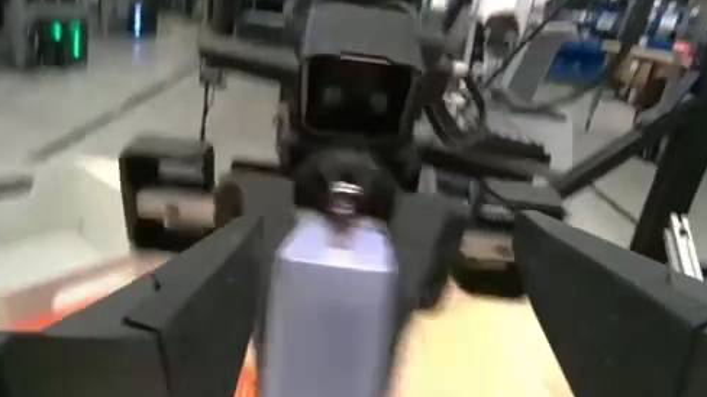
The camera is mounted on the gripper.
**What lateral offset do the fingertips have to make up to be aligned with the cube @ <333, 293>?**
The left-right offset of the cube @ <333, 293> with respect to the end effector is 1.3 centimeters to the left.

